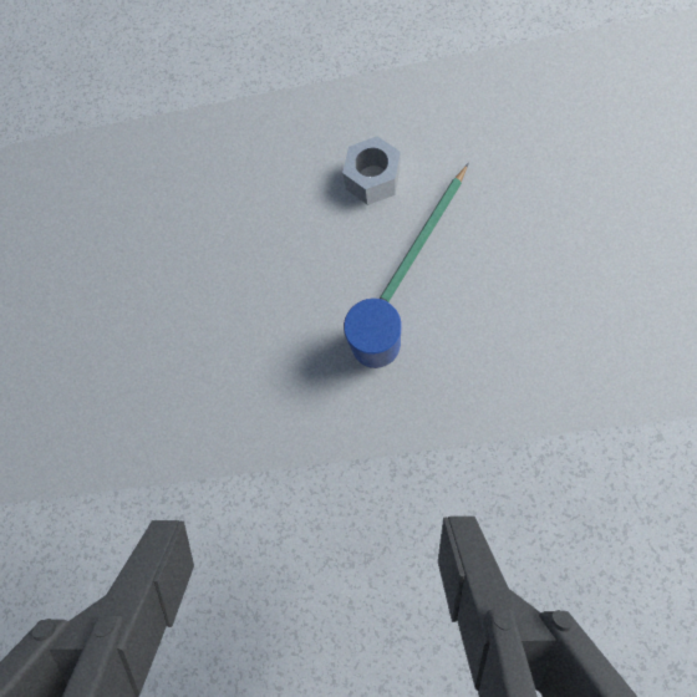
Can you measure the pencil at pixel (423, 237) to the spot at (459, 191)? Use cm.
5.0
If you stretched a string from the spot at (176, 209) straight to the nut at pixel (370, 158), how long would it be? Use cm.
15.9
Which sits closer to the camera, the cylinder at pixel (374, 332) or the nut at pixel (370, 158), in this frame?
cylinder
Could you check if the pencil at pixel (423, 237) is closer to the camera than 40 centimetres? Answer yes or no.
yes
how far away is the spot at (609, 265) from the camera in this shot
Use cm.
28.3
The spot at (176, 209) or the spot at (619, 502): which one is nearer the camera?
spot at (619, 502)
